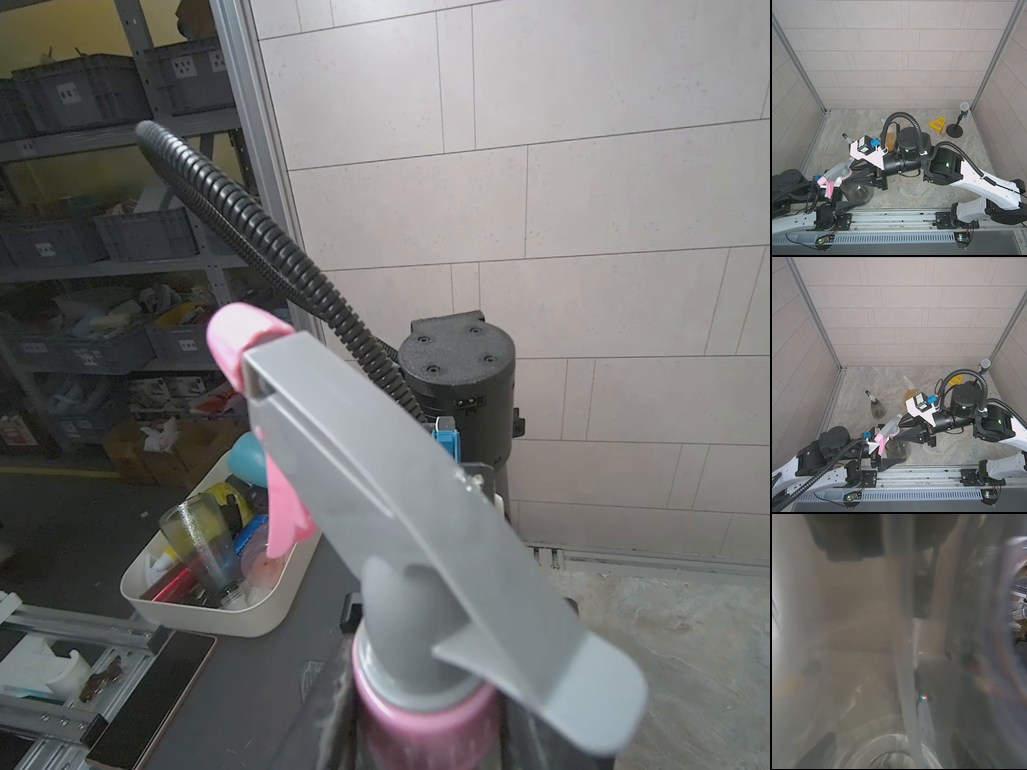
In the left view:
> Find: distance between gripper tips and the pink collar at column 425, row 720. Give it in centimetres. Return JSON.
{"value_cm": 2.1}
